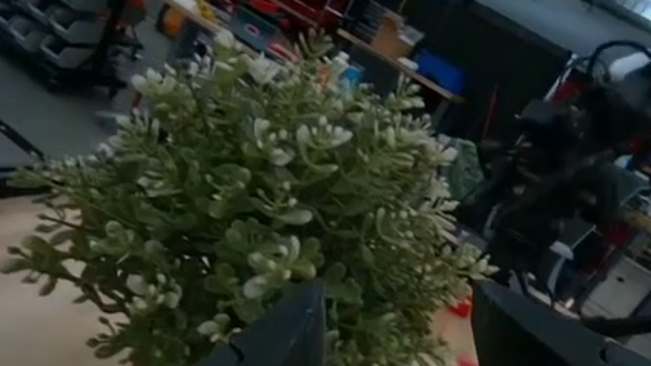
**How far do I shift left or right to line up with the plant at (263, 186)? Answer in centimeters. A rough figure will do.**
Left: 4 cm.

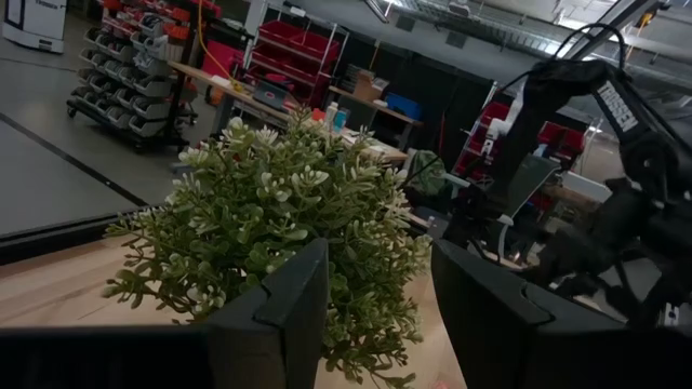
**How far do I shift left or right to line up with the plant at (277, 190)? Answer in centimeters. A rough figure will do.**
Left: 5 cm.

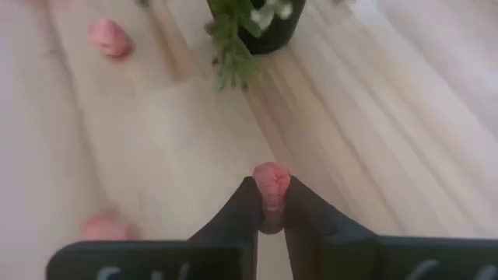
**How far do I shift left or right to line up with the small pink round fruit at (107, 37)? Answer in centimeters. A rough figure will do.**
Left: 12 cm.

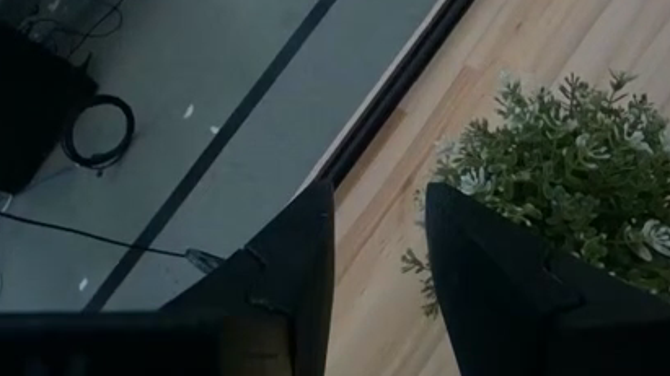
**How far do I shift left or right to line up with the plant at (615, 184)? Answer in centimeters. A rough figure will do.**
Right: 13 cm.

